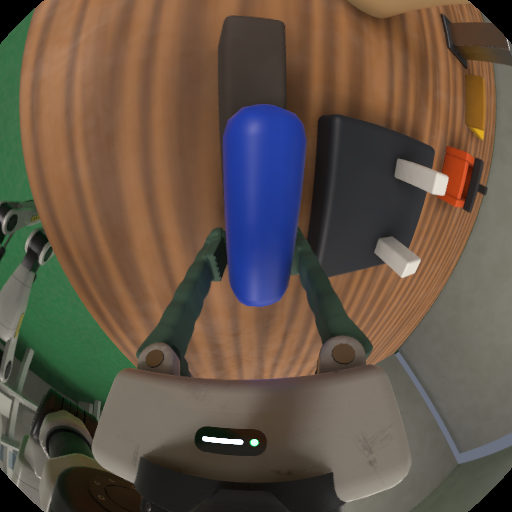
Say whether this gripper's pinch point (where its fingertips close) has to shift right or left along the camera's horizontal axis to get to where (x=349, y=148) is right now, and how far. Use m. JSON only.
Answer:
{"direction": "right", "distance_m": 0.083}

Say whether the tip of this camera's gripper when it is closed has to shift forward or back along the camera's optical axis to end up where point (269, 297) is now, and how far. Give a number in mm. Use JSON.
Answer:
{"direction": "back", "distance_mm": 50}

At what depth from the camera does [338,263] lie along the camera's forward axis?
217 mm

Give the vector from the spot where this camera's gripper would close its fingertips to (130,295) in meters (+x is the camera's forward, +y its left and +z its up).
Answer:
(0.037, 0.156, -0.062)

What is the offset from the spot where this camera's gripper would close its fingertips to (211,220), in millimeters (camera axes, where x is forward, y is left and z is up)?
(14, 42, 22)

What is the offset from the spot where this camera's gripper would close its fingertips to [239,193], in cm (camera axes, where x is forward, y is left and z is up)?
(-8.6, 0.6, 1.6)

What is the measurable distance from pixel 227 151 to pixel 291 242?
2.35 inches

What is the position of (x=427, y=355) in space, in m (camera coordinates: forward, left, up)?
(3.222, -4.242, -2.461)

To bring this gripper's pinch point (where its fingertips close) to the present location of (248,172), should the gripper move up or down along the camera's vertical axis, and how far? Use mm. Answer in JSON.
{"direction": "up", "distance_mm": 24}

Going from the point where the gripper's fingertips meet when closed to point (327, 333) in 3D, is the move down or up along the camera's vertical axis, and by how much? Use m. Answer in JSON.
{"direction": "down", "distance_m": 0.048}

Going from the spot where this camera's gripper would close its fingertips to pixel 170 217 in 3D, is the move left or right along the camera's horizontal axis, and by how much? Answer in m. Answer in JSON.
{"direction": "left", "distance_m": 0.080}

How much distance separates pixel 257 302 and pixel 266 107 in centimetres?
11.2

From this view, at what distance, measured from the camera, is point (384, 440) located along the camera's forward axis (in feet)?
0.091

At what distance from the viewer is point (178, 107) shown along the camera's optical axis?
12.4 centimetres

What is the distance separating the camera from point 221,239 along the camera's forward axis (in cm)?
16.0

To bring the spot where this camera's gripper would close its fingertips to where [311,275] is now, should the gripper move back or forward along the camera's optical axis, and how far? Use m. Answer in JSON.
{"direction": "back", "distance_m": 0.066}

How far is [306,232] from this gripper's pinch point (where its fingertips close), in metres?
0.079

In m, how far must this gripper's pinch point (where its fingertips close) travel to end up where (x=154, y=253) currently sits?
0.107

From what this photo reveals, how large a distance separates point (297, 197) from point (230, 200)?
0.034 metres

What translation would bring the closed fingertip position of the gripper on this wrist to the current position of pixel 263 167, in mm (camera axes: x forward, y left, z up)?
(-95, -5, 26)
